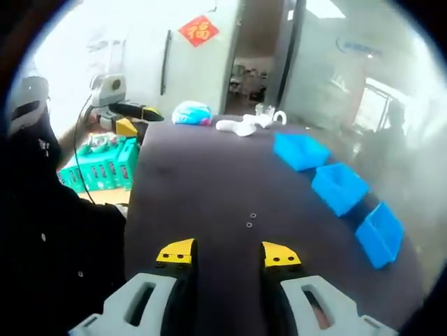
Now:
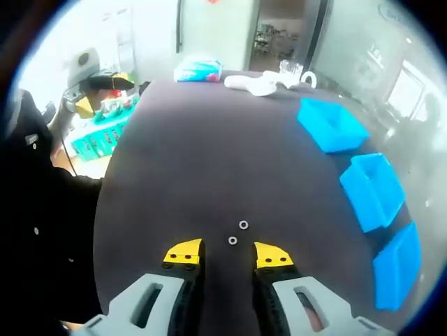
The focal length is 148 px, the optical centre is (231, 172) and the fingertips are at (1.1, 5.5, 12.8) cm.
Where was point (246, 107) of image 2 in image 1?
[235, 144]
